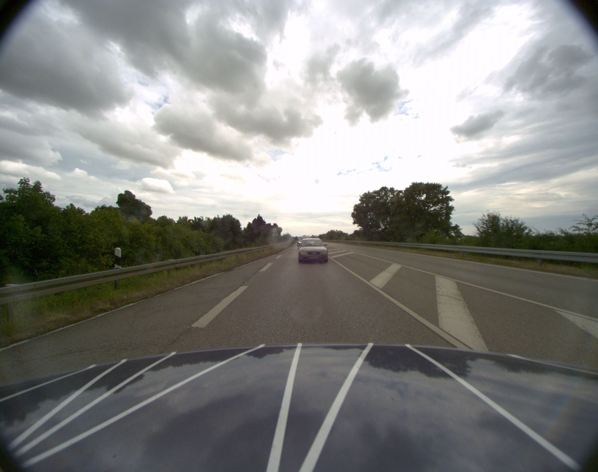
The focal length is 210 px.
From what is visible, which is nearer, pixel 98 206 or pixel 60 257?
pixel 60 257

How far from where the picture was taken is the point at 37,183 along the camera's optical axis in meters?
11.7

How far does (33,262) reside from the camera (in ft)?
36.4

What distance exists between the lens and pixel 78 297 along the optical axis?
5.28 metres

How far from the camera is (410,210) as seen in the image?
31.3m

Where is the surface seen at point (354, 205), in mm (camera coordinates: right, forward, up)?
(9761, 37602, 5820)

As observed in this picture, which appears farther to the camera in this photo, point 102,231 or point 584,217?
point 102,231

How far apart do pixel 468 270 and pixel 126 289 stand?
12.7 metres

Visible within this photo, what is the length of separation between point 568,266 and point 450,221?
19.1 metres

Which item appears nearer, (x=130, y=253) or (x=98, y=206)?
(x=130, y=253)

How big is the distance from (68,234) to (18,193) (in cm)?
307

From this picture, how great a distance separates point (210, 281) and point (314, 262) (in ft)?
21.1

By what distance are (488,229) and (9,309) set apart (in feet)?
62.0

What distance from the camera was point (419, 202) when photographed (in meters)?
26.0

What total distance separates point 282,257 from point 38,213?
1447cm

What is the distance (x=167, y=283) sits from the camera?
7.15 metres

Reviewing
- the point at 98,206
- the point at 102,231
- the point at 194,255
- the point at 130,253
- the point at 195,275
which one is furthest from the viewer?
the point at 98,206

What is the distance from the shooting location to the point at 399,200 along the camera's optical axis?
94.0ft

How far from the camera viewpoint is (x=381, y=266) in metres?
11.1

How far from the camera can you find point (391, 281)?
7.35m

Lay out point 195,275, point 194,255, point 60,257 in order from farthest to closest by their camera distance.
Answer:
1. point 194,255
2. point 60,257
3. point 195,275

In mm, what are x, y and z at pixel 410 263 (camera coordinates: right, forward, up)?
(6236, 11852, -1390)

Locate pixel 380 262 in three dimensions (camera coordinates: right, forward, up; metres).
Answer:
(4.75, 12.50, -1.43)
